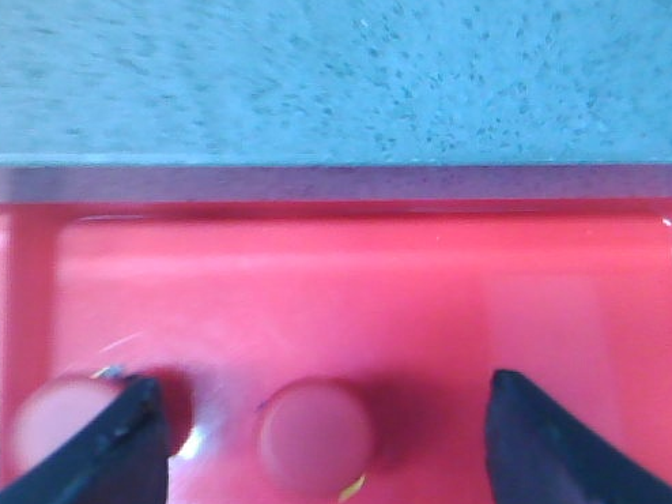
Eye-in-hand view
How deep is the red tray seen at x=622, y=303 relative to the fingertips, in the gripper's pointing direction in centimetres? Just the number.
18.3
How much do the fingers need to go left or right to get in line with the red tray seen at x=622, y=303 in centimetres? Just the number. Use signs: + is right.
13.3
